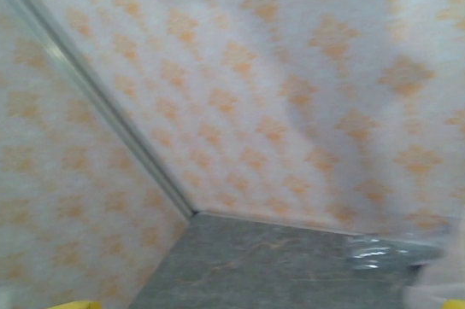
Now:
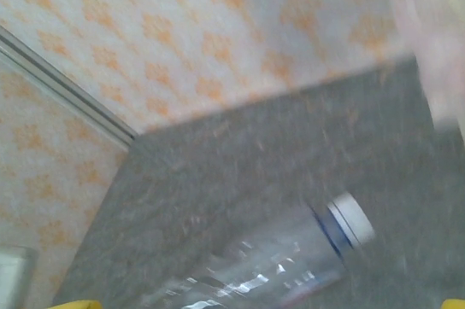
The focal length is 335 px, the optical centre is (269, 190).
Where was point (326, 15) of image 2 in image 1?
[394, 198]
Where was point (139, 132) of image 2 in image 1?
[200, 208]
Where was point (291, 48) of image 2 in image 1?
[358, 205]
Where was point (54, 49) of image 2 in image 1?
[159, 139]
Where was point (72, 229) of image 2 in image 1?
[124, 284]
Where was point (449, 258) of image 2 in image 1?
out of view
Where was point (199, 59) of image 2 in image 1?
[278, 185]
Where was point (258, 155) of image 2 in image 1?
[310, 286]
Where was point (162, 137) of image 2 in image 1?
[223, 226]
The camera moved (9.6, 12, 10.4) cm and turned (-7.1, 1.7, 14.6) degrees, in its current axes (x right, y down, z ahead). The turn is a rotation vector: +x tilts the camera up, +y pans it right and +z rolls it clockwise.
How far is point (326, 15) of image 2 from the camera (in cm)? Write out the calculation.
Same point in image 1: (394, 198)
Lens distortion: small
Corrected for the turn = (394, 198) rotated by (7.1, -1.7, -14.6) degrees = (377, 126)
Shift in y = 126 - 15 = 111 px
Pixels from centre = 126 - 190 = -64 px
Depth = (focal length · move down - pixels from centre · move ahead) / shift = (335 · 12 - (-64) · 10.4) / 111 = (4020 - (-665.6)) / 111 = 4685.6 / 111 = 42.2 cm
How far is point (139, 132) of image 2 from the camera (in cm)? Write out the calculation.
Same point in image 1: (200, 208)
Lens distortion: small
Corrected for the turn = (200, 208) rotated by (7.1, -1.7, -14.6) degrees = (191, 185)
Shift in y = 185 - 132 = 53 px
Pixels from centre = 185 - 190 = -5 px
Depth = (focal length · move down - pixels from centre · move ahead) / shift = (335 · 12 - (-5) · 10.4) / 53 = (4020 - (-52)) / 53 = 4072 / 53 = 76.8 cm
